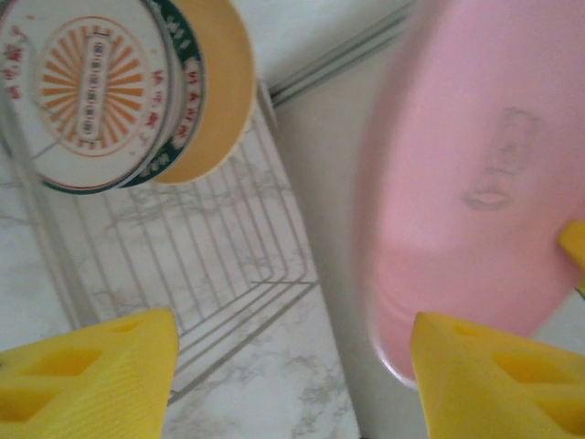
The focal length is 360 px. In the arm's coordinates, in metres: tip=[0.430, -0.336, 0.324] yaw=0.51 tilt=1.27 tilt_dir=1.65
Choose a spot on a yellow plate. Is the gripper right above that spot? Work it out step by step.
Yellow plate: at (218, 91)
Going straight down, the gripper lands: left of the image
Gap right in the image ≈ 0.055 m
Gap up in the image ≈ 0.235 m
Image right, in the arm's axes = (cos(yaw), sin(yaw)) = (cos(0.51), sin(0.51)) = (0.873, 0.488)
Image up, in the arm's axes = (-sin(yaw), cos(yaw)) = (-0.488, 0.873)
Move = gap right × image right + gap up × image up = 0.055 × (0.873, 0.488) + 0.235 × (-0.488, 0.873) = (-0.067, 0.232) m
Target = tip + move = (0.430, -0.336) + (-0.067, 0.232) = (0.363, -0.104) m
Distance to move = √((-0.067)² + 0.232²) = 0.241 m
Lined up (within 0.02 m)? 0.241 ≥ 0.02, so no
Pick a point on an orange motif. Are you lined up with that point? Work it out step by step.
Orange motif: at (87, 87)
Going straight down, the gripper lands: left of the image
Gap right in the image ≈ -0.023 m (measured parallel to the ground, though from here the point appears right of the landing spot)
Gap up in the image ≈ 0.218 m
Image right, in the arm's axes = (cos(yaw), sin(yaw)) = (cos(0.51), sin(0.51)) = (0.873, 0.488)
Image up, in the arm's axes = (-sin(yaw), cos(yaw)) = (-0.488, 0.873)
Move = gap right × image right + gap up × image up = -0.023 × (0.873, 0.488) + 0.218 × (-0.488, 0.873) = (-0.126, 0.179) m
Target = tip + move = (0.430, -0.336) + (-0.126, 0.179) = (0.304, -0.157) m
Distance to move = √((-0.126)² + 0.179²) = 0.219 m
Lined up (within 0.02 m)? 0.219 ≥ 0.02, so no
